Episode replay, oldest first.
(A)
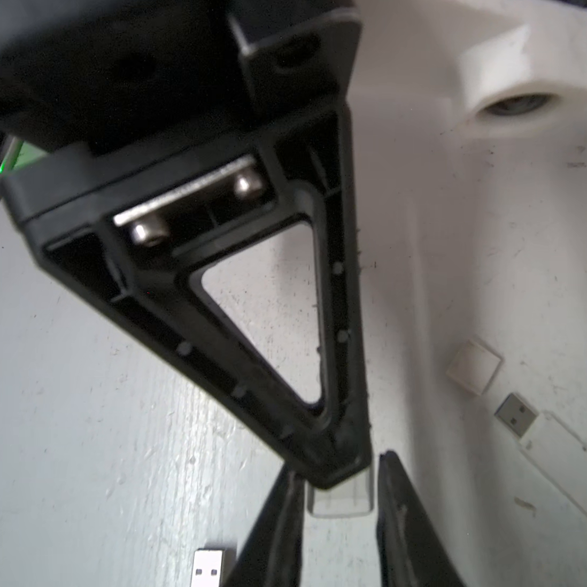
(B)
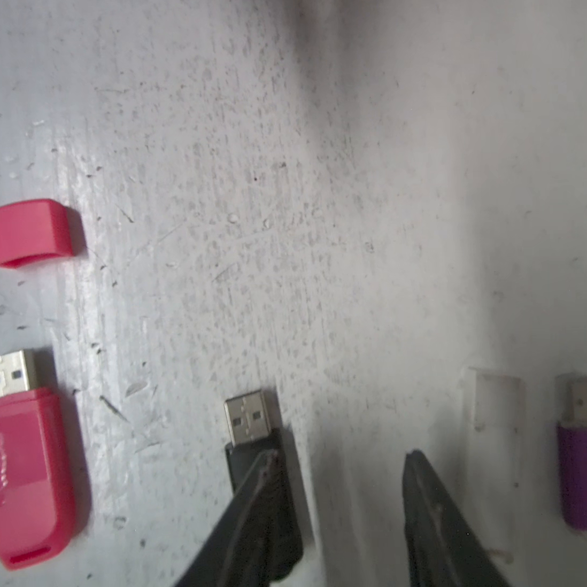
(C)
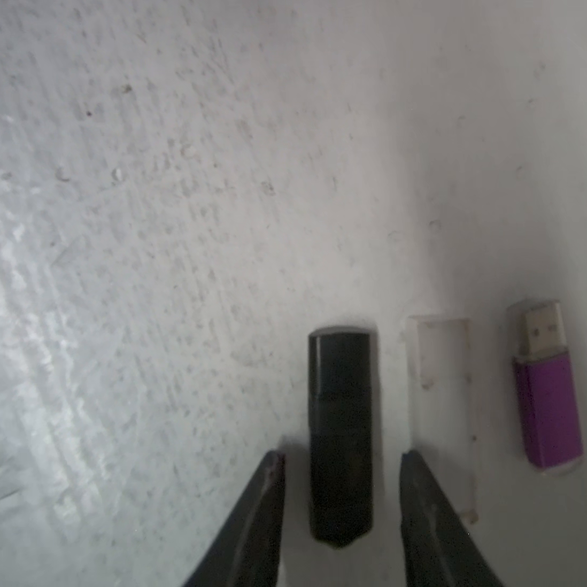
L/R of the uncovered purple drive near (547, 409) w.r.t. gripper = right
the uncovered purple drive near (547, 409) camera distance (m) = 0.110
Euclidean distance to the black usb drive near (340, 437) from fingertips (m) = 0.009
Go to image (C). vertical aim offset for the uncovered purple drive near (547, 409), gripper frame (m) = up: 0.002
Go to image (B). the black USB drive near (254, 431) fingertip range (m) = 0.036
